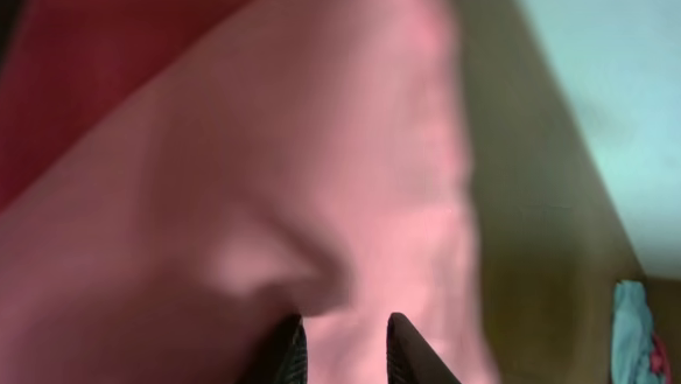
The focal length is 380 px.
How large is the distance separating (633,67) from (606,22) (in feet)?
0.265

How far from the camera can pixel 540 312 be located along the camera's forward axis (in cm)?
43.2

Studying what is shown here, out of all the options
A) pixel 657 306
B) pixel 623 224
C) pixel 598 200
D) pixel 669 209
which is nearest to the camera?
pixel 598 200

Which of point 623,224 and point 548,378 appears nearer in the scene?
point 548,378

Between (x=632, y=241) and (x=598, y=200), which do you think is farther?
(x=632, y=241)

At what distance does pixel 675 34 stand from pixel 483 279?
0.346 meters

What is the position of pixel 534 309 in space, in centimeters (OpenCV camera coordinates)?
(21.9, 13.3, 41.7)

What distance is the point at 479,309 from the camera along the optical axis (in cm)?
32.6

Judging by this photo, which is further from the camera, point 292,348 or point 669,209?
point 669,209

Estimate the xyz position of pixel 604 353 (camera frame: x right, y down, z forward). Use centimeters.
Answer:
(46.9, 28.6, 64.8)

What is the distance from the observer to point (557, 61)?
0.479m

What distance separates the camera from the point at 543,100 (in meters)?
0.453

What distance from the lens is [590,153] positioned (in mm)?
603

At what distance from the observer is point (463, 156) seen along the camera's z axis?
1.021 ft

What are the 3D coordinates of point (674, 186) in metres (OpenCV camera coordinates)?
(0.577, -0.010, 0.633)

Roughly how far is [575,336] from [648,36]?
39.7cm

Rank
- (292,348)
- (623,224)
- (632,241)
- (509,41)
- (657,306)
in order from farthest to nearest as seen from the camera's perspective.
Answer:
(657,306) → (632,241) → (623,224) → (509,41) → (292,348)

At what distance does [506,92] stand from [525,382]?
1.007 feet

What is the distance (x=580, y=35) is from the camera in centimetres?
43.5

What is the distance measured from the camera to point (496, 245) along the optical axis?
35.2cm

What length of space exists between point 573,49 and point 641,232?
1.946 feet

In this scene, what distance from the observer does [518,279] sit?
0.388m

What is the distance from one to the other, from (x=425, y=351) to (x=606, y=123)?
2.053 ft
